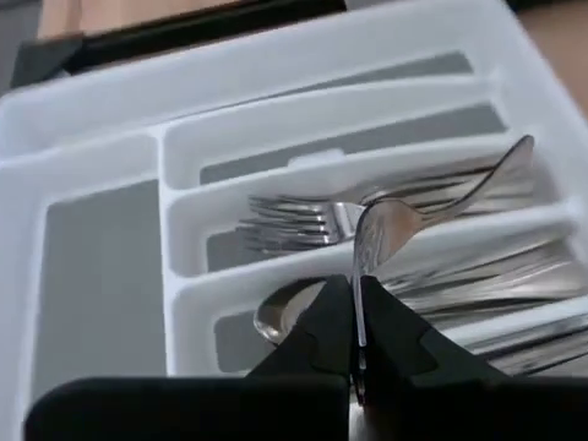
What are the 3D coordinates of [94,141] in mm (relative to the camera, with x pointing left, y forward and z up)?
(137, 283, 55)

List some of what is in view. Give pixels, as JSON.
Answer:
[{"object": "spoon", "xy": [373, 235]}]

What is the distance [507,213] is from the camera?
0.770 ft

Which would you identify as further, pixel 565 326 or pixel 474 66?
pixel 474 66

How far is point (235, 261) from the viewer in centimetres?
26.1

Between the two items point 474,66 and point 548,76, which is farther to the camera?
point 474,66

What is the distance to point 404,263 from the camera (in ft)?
0.769

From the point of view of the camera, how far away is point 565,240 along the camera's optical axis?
23.6 cm

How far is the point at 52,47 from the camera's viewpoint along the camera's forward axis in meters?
0.371

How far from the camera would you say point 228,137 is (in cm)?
29.0

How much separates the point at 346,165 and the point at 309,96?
6.2 cm

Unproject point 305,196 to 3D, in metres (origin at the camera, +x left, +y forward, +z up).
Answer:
(-0.008, 0.264, 0.016)

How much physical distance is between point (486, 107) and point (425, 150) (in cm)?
8.2

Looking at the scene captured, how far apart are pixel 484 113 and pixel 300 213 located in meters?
0.165

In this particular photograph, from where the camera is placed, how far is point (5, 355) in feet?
0.818

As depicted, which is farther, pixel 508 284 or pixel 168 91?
pixel 168 91

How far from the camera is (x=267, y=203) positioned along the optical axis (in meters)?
0.258

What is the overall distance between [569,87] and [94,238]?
15.11 inches
